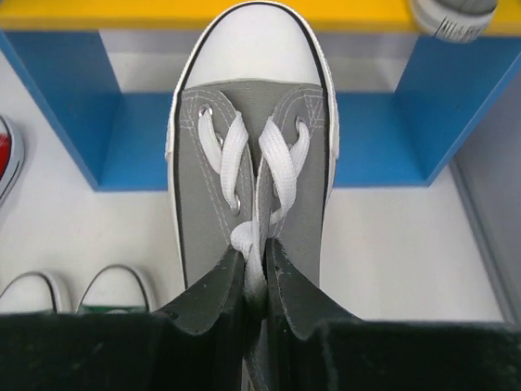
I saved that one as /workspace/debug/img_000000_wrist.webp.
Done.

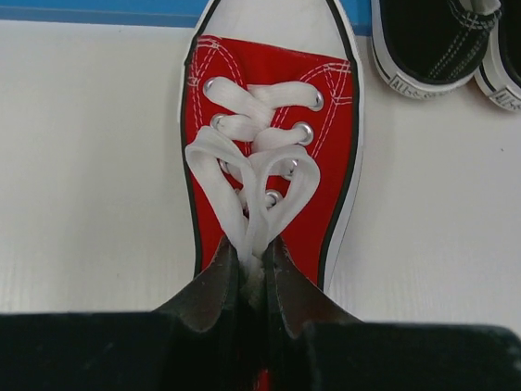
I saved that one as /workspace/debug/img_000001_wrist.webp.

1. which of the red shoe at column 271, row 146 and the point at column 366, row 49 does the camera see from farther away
The point at column 366, row 49.
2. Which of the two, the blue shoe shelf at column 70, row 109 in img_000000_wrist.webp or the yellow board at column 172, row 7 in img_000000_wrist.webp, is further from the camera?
The blue shoe shelf.
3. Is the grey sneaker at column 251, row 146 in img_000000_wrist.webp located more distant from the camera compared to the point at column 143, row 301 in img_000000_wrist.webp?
No.
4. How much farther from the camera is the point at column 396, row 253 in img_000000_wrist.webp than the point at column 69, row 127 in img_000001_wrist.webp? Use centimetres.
27.3 cm.
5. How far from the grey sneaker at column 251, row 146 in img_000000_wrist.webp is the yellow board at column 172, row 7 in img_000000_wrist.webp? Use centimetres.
Approximately 23.4 cm.
